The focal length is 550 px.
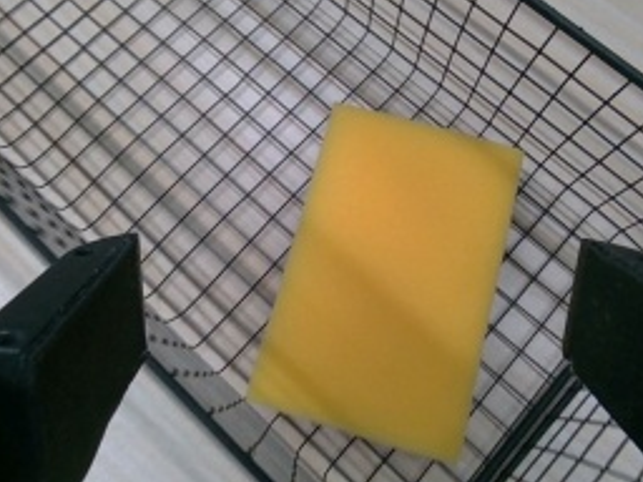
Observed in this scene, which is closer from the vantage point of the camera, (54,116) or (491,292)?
(491,292)

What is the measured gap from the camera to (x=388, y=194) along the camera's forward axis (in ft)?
0.607

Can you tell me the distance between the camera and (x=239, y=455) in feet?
0.405

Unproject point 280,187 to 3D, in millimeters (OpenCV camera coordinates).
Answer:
(-17, -22, 221)

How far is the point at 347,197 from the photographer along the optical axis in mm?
185

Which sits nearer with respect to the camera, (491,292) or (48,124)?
(491,292)

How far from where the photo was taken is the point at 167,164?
0.728 feet

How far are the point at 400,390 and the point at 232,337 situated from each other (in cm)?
7.0

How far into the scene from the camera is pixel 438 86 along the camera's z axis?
23.4 centimetres

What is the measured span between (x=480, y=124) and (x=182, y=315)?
0.145 m

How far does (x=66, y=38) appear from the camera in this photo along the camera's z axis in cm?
23.7

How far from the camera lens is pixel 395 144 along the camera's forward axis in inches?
7.45

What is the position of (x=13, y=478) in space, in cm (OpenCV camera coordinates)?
(-3.7, 2.8, 6.4)

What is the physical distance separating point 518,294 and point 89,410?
0.176m

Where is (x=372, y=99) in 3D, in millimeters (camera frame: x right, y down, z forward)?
(22, -61, 232)

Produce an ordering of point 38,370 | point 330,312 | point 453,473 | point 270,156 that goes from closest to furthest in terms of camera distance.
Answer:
point 38,370 < point 330,312 < point 453,473 < point 270,156

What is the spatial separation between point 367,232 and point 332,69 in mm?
89

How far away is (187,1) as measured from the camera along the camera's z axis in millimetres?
242

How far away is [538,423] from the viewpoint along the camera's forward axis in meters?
0.202

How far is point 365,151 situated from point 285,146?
0.048 m

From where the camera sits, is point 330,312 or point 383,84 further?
point 383,84

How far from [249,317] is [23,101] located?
0.137 metres

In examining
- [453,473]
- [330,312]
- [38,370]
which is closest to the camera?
[38,370]
